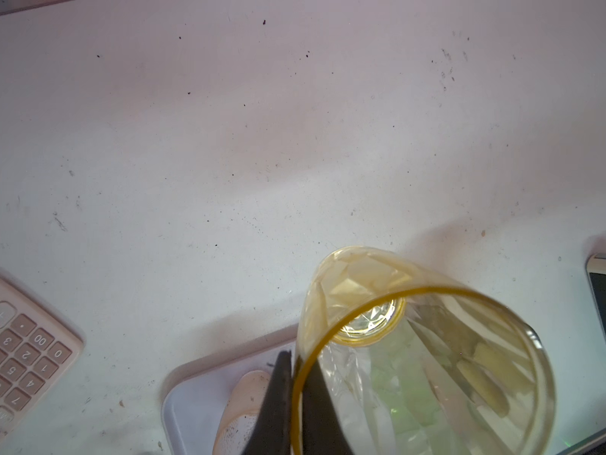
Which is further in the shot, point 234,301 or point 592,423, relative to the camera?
point 592,423

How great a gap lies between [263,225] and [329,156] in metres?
0.113

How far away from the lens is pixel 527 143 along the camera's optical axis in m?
0.356

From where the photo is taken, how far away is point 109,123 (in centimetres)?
26.8

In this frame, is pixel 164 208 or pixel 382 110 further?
pixel 382 110

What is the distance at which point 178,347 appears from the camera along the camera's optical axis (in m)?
0.288

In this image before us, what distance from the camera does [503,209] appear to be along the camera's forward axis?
0.353m

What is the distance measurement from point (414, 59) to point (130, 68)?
1.109 feet

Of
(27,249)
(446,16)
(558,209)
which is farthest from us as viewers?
(558,209)

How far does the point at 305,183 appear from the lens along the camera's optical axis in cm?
30.6

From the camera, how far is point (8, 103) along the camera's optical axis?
0.252 m

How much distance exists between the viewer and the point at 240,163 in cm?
29.3

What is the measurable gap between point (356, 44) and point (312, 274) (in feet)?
0.883

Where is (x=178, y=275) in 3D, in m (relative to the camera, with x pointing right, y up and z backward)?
(-0.142, -0.051, -0.285)

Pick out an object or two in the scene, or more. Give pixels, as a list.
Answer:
- amber-yellow glass [420, 355]

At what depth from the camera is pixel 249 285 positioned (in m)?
0.299

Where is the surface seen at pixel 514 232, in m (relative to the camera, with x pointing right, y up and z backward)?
(0.288, -0.006, -0.357)

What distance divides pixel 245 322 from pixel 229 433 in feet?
0.331
